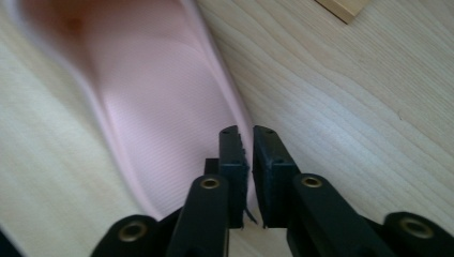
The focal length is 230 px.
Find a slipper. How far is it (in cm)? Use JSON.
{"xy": [134, 49], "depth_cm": 15.2}
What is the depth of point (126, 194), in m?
0.159
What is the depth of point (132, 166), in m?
0.120
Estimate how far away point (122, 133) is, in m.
0.123
